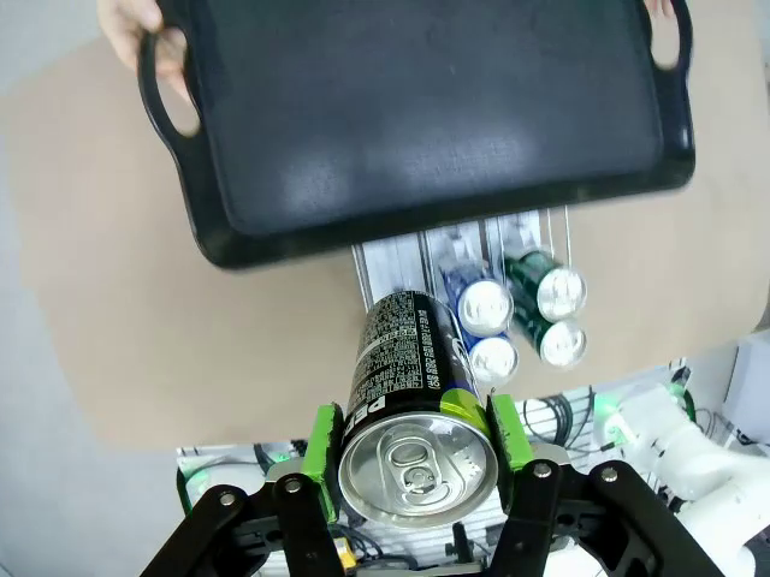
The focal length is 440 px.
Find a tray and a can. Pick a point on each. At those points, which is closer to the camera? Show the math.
Tray: at (362, 120), depth ≈ 28.6 cm
Can: at (557, 287), depth ≈ 38.4 cm
Comparison: 28.6 < 38.4
Closer to the camera: tray
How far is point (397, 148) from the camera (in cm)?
29.3
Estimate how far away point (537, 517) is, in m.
0.08
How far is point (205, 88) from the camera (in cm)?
27.2
